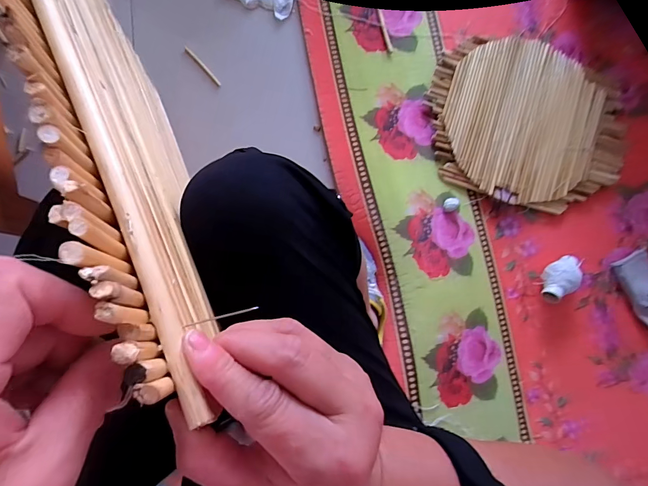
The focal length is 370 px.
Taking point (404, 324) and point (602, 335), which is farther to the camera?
point (602, 335)

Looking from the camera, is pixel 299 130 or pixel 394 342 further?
pixel 299 130

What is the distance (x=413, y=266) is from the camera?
25.28 inches

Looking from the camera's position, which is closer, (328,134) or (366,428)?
(366,428)

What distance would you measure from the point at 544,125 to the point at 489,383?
51.1 centimetres

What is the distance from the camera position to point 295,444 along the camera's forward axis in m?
0.143

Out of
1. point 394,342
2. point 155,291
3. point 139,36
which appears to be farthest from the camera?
point 139,36

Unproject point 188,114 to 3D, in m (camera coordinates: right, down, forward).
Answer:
(-0.257, -0.245, 0.707)

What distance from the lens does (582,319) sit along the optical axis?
69.6cm

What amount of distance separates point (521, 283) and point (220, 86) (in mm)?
687

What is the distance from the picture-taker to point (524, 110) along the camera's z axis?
29.04 inches

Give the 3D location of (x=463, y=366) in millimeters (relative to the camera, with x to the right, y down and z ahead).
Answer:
(244, 217, 652)

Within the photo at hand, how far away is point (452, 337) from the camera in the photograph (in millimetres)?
648

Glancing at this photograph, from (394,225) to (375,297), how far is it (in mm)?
141

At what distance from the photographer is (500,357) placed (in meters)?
0.677

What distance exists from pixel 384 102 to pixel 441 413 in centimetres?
58.1

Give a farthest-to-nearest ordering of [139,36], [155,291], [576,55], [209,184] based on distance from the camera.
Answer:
[576,55]
[139,36]
[209,184]
[155,291]

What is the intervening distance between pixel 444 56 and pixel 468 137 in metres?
0.178

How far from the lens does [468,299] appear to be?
66.9 centimetres

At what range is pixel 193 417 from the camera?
14.6cm

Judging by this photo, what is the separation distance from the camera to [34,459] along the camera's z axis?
0.116 metres

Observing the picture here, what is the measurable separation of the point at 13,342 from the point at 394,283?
590mm

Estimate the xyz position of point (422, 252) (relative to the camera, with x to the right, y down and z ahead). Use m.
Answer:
(0.173, 0.018, 0.654)
